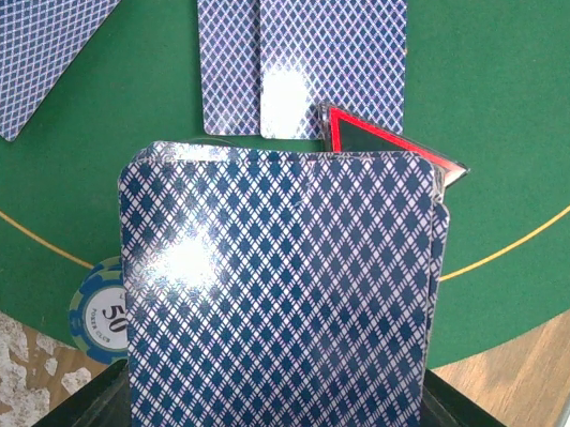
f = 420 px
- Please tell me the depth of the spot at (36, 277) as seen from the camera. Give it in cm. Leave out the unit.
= 17.8
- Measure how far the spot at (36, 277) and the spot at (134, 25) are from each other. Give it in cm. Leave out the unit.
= 11.9
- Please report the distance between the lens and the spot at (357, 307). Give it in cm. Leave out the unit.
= 7.2
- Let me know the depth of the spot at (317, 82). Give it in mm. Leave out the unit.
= 182
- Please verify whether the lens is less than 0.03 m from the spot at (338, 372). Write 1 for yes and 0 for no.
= 0
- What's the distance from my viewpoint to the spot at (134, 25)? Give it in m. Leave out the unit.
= 0.183
